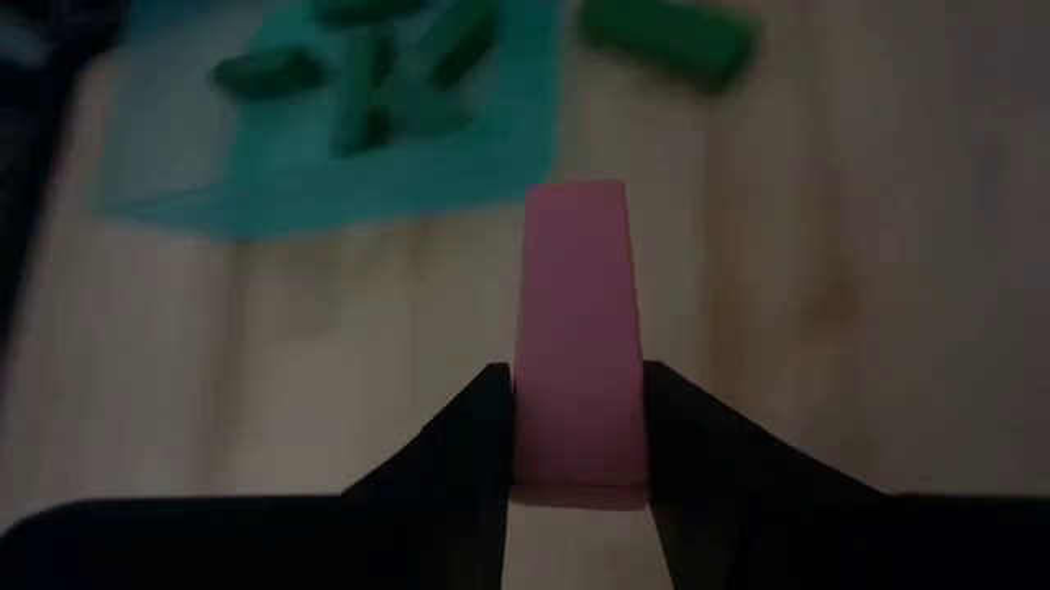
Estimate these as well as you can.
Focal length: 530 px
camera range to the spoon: no spoon visible
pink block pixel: (573, 328)
